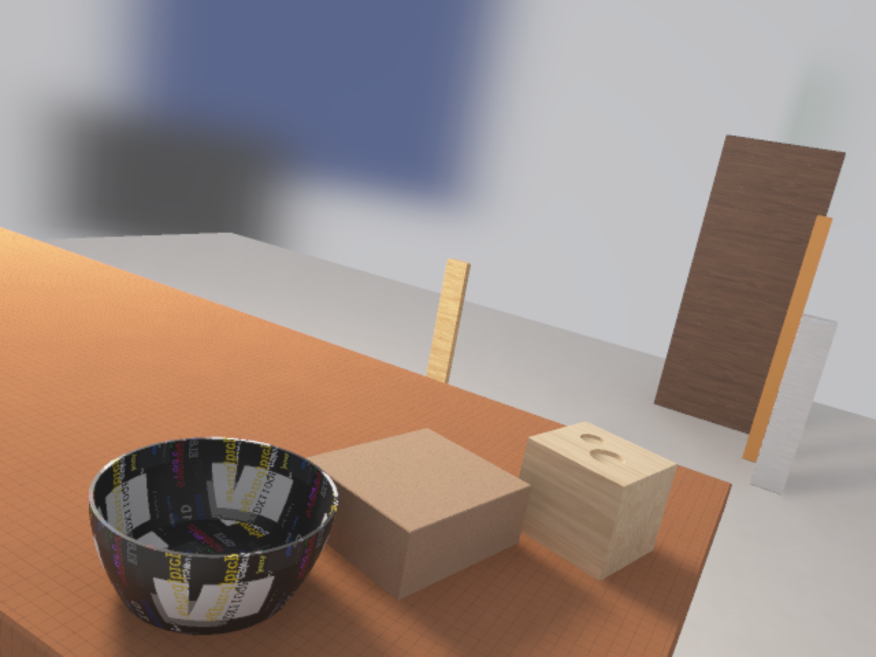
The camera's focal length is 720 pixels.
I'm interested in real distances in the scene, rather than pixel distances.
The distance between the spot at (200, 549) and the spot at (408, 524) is 0.135 m.
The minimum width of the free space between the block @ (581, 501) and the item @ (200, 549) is 0.167 m.
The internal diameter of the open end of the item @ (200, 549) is 0.138 m.
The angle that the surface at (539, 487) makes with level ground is 90 deg.
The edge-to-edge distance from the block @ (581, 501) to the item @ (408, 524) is 0.016 m.
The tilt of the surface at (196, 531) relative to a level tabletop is 0 deg.
